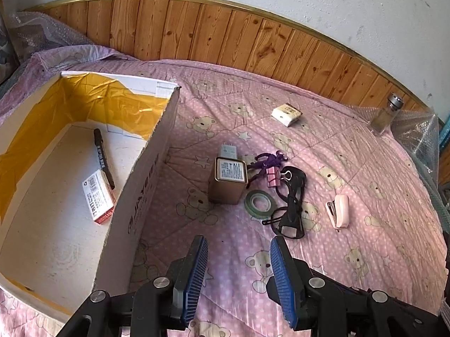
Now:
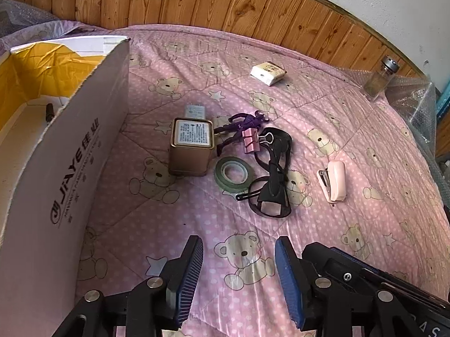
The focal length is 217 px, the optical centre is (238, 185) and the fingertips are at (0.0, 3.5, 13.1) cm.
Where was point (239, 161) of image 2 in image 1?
[264, 194]
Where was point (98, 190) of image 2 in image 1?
[150, 211]
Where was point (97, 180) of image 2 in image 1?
[150, 202]
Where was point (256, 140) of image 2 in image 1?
[278, 177]
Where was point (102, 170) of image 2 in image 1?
[153, 194]
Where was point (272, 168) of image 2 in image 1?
[290, 200]
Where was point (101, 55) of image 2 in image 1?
[153, 96]
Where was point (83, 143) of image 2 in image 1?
[149, 173]
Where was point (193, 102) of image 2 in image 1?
[225, 141]
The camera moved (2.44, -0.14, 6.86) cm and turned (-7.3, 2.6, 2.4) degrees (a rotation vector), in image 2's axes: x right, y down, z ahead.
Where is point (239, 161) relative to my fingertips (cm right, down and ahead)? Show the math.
In image 1: (264, 194)
Lens distortion: small
Without the rotation = (264, 194) rotated by (7.3, -2.6, -2.4) degrees = (254, 165)
Shift in x = 254 - 239 = 15 px
Pixels from centre = 254 - 238 = 16 px
Depth = (focal length · move right - pixels from centre · move ahead) / shift = (217 · 2.44 - 16 · 6.86) / 15 = (529.48 - 109.76) / 15 = 419.72 / 15 = 28.0 cm
Right of the camera = (x - centre x) · depth / focal length = (239 - 238) · 28.0 / 217 = 0.1 cm
Down from the camera = (y - centre y) · depth / focal length = (161 - 185) · 28.0 / 217 = -3.1 cm
Offset = (right, down, depth) - fingertips = (0.1, -3.1, 28.0) - (0.0, 3.5, 13.1) = (0.1, -6.6, 14.9) cm
Between the fingers? no
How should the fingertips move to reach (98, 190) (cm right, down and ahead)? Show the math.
In image 1: (150, 211)
Lens distortion: too large to triangulate
Depth ≈ 20.8 cm
Right of the camera ≈ -15.8 cm
Down from the camera ≈ 0.6 cm
Offset = (right, down, depth) - fingertips = (-15.8, 0.6, 20.8) - (0.0, 3.5, 13.1) = (-15.8, -2.9, 7.7) cm
Between the fingers? no
